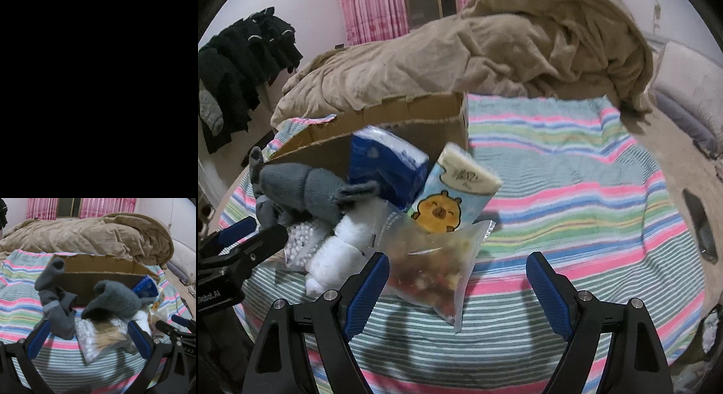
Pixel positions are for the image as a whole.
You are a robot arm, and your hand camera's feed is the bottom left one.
<question>From the surface at x=114, y=228, how far is the surface at x=57, y=317?</question>
<answer>47.5cm</answer>
<question>If I'm looking through this camera, how far away is the surface at x=18, y=310?</question>
<answer>13.0cm</answer>
<question>In terms of distance from the camera, by what margin does the surface at x=58, y=219 exceed the surface at x=150, y=281?</question>
<answer>160.0cm</answer>
<question>How far away does the surface at x=114, y=228 sit from the point where this was shot?</question>
<answer>37.3cm</answer>
